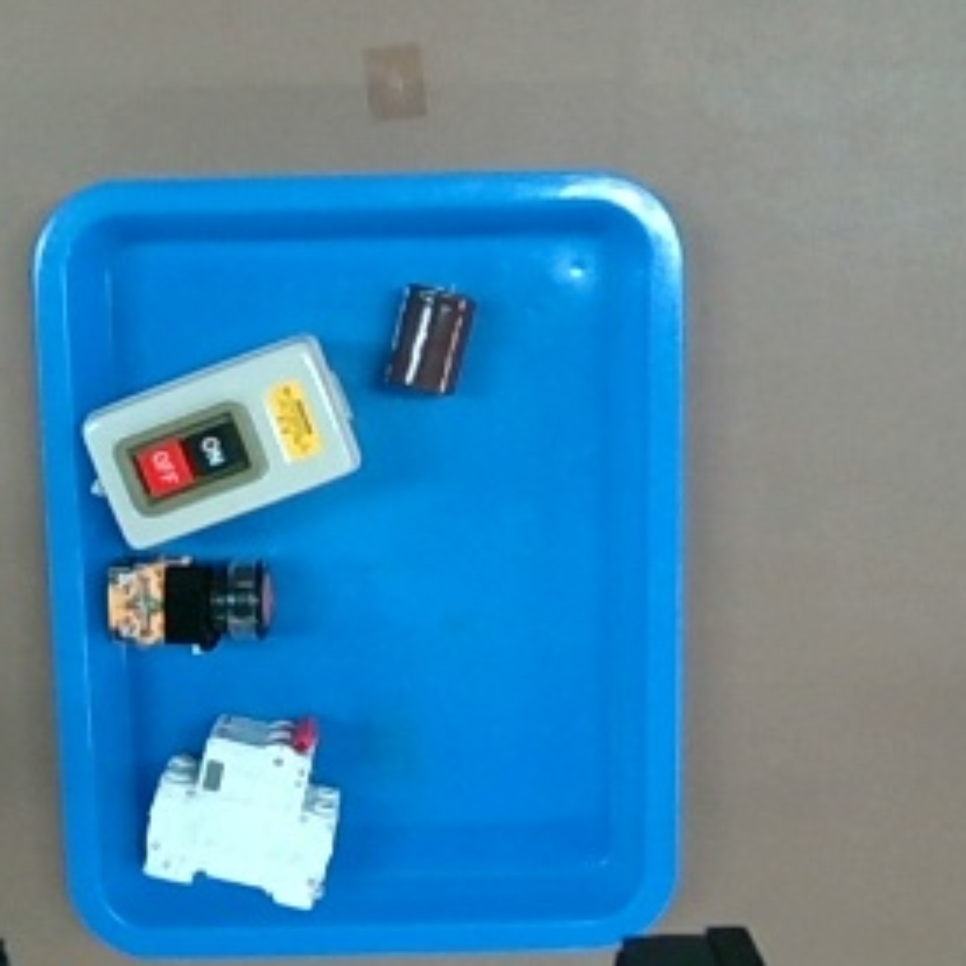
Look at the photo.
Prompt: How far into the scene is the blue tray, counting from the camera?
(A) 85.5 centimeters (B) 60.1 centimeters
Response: B

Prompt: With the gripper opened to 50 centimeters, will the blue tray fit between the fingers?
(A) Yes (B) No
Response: A

